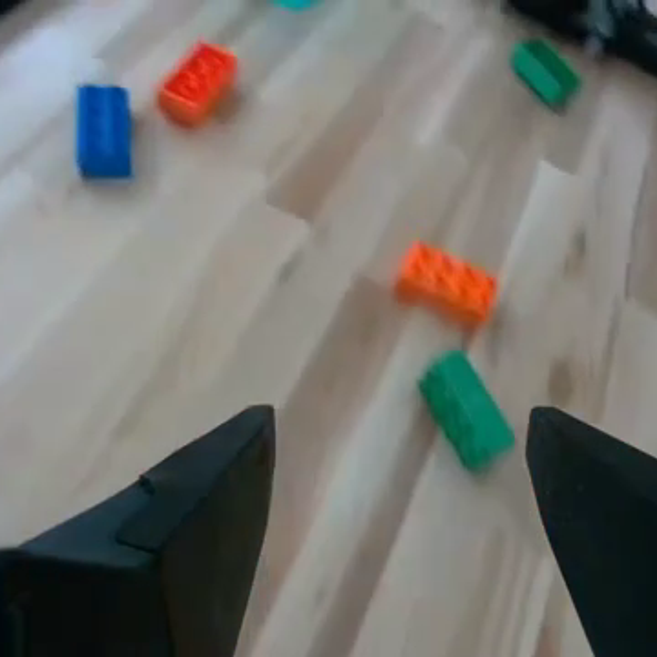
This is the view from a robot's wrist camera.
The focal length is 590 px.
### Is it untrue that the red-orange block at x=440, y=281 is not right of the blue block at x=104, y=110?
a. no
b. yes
b.

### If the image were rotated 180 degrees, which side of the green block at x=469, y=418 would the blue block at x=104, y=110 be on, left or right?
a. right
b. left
a.

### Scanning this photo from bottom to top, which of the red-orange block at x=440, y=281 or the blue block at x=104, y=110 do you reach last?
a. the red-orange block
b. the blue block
b.

